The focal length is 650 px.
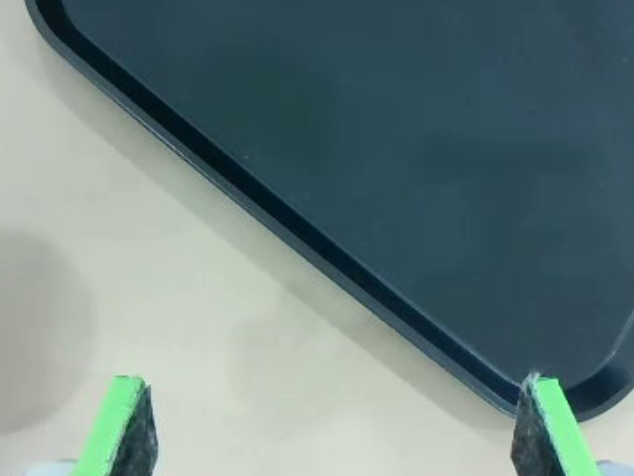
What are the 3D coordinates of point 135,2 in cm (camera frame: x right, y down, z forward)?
(-7.9, -10.0, 25.9)

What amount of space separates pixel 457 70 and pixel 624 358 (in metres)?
0.16

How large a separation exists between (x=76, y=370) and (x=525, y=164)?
0.704 ft

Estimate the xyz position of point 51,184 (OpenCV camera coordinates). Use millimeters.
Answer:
(-109, -21, 250)

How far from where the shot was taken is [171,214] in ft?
0.85

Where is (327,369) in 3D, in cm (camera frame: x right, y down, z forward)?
(0.4, 5.4, 26.4)

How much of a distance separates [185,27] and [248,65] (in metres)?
0.03

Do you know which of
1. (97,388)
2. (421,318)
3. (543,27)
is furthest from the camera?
(543,27)

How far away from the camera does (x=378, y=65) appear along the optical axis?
0.907ft

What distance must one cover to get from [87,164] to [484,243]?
17.2 centimetres

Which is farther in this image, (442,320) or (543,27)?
(543,27)

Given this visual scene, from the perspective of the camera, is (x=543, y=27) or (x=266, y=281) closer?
(x=266, y=281)

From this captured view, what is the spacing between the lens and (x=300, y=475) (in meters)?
0.26

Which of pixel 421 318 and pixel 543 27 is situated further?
pixel 543 27

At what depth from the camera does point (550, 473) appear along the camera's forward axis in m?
0.11

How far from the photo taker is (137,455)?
0.12m

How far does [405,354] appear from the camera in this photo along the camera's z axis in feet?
0.89

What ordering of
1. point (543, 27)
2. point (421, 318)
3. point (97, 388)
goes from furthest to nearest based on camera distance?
point (543, 27)
point (421, 318)
point (97, 388)

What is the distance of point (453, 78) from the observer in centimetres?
28.2

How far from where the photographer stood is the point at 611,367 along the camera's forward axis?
28.1 centimetres

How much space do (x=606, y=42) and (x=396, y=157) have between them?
13.5 centimetres

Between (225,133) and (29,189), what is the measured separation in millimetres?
85

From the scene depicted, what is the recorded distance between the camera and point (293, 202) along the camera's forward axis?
264 millimetres
